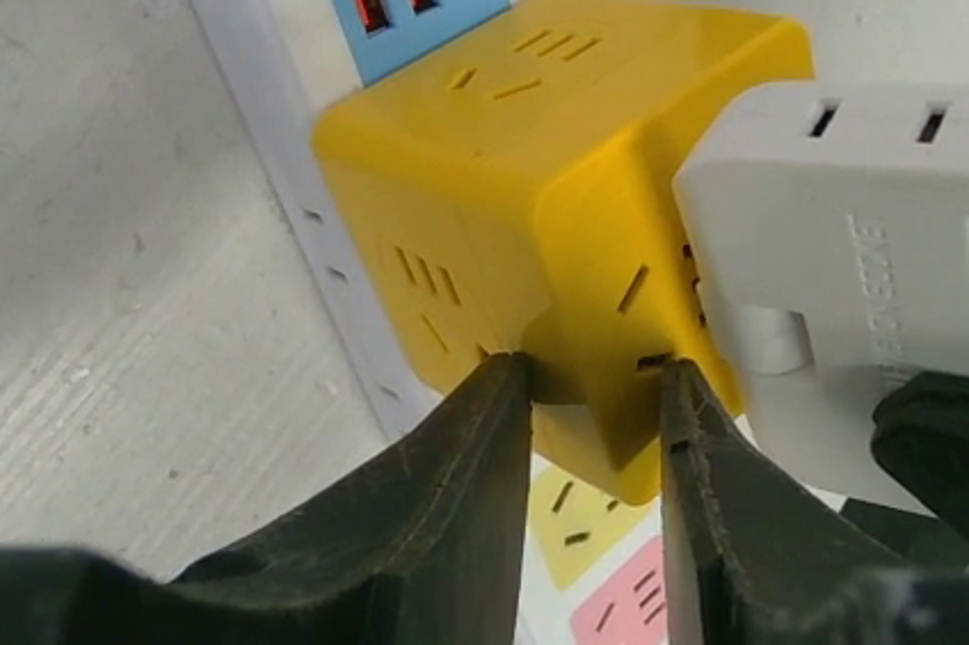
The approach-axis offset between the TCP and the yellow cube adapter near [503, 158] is 13 mm.
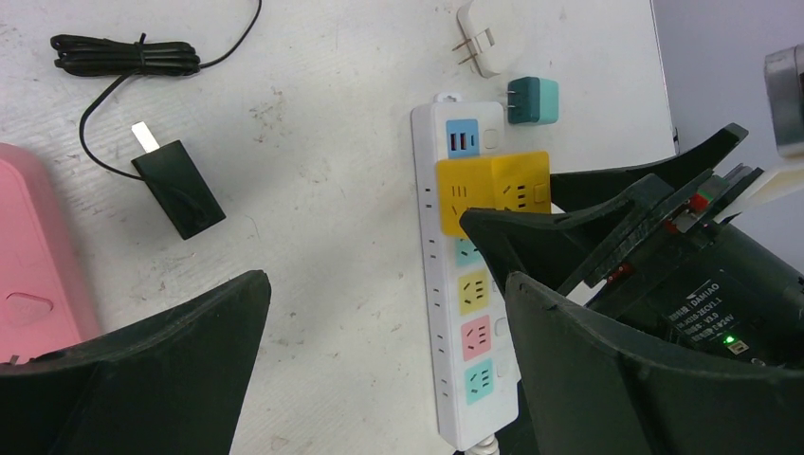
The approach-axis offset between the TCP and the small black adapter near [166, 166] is 78 mm.
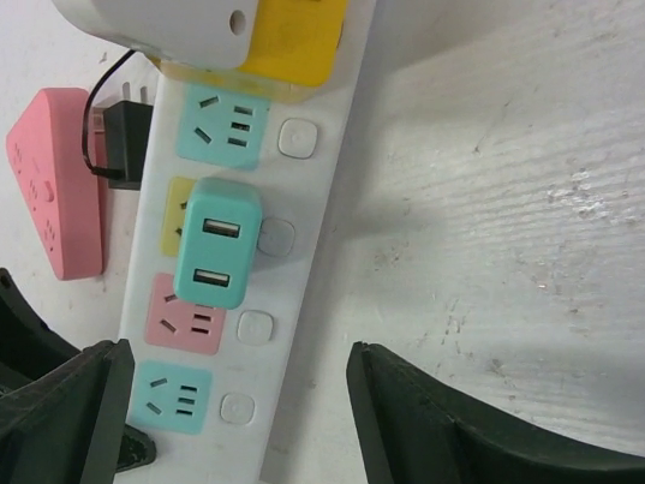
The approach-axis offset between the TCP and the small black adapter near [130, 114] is 194 mm.
